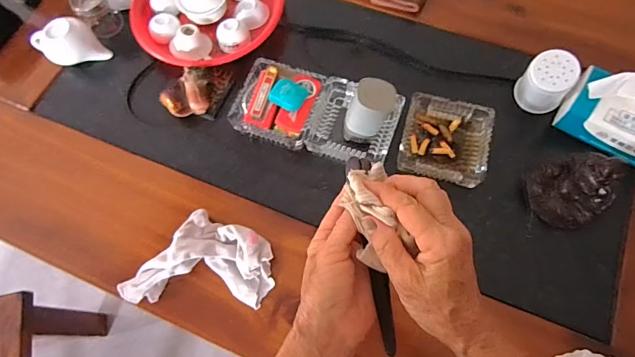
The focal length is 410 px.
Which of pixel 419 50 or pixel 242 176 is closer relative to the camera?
pixel 242 176

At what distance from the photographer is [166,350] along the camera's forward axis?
1203 millimetres

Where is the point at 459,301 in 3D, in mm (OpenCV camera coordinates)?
(96, 83, 275)

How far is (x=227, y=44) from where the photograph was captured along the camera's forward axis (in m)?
0.67

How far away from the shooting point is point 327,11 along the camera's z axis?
71.2 centimetres

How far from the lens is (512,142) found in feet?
1.94

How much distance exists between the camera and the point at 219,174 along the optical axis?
0.60 meters

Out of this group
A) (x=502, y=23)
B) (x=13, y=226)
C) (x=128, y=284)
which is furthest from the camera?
(x=502, y=23)

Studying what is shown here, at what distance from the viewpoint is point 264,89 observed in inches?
23.48

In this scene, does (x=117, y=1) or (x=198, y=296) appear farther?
(x=117, y=1)

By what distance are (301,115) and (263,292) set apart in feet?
0.84

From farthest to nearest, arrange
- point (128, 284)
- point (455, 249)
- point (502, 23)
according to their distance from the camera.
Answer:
point (502, 23) → point (128, 284) → point (455, 249)

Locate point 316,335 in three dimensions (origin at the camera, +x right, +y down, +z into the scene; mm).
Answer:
(-1, 116, 298)

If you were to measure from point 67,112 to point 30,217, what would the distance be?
0.18m

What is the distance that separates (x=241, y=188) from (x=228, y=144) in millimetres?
77

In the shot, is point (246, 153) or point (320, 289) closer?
point (320, 289)

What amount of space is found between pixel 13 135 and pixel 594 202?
84.1 cm

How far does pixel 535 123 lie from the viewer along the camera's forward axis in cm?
60.8

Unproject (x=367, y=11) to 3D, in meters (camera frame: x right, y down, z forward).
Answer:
(0.086, -0.288, 0.700)

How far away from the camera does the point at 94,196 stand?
1.967 feet

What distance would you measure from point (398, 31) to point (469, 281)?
514 millimetres

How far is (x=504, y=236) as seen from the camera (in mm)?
562

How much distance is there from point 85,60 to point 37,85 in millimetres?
103
